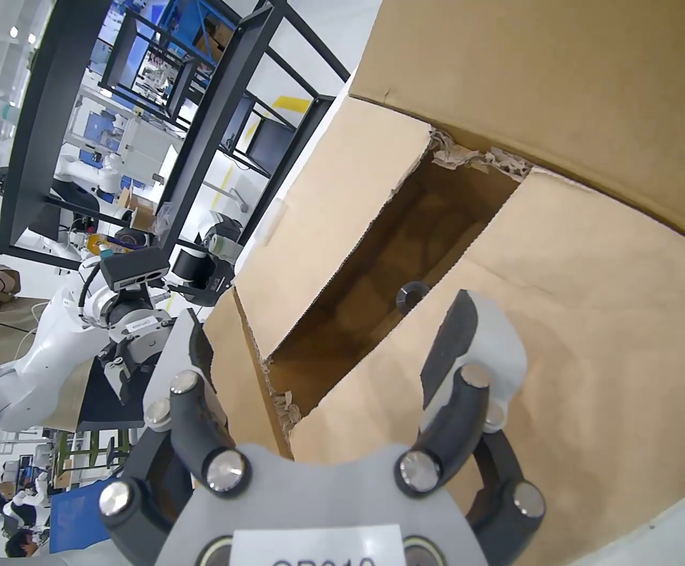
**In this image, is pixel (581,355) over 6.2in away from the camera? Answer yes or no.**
no

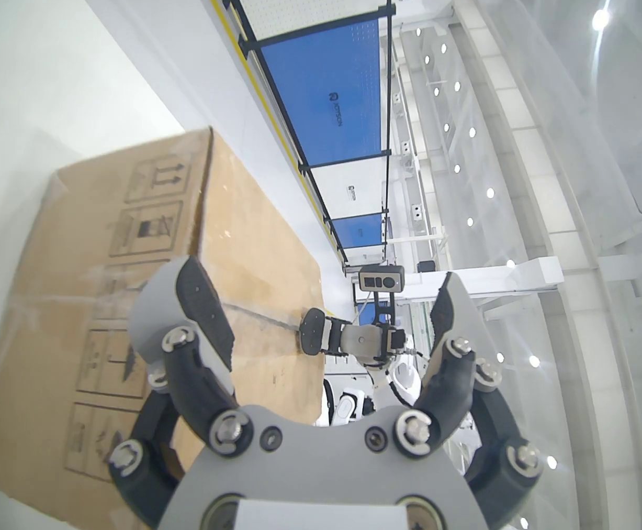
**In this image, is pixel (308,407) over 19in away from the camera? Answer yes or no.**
no

